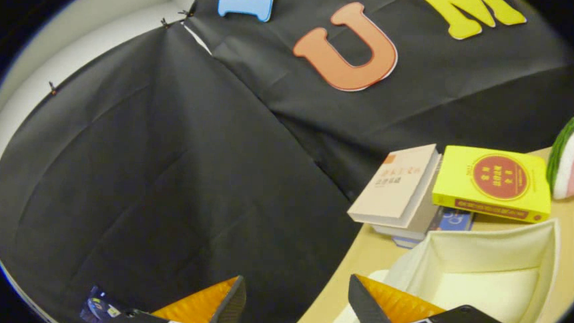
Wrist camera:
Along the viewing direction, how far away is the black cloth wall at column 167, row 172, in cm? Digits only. 75.8
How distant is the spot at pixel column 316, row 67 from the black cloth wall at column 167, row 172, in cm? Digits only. 72.1
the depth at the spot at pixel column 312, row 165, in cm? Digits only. 94.6
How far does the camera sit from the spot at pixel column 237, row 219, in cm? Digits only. 82.3
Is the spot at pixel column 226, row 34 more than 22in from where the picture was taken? yes
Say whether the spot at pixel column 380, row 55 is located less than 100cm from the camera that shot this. yes
